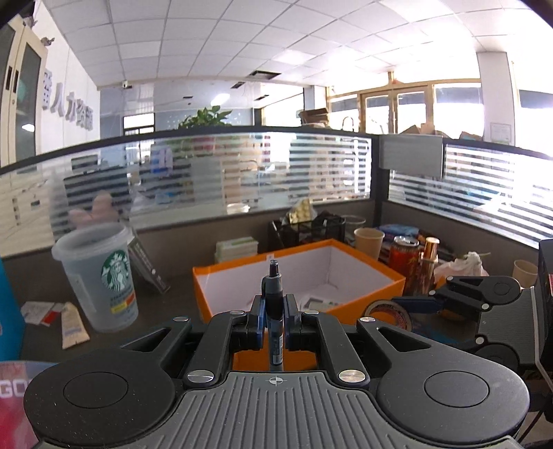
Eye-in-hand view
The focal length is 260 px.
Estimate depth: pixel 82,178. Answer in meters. ~0.436 metres
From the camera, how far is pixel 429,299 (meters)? ~0.212 metres
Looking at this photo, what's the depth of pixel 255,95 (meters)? ~5.106 metres
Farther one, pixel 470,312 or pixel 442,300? pixel 442,300
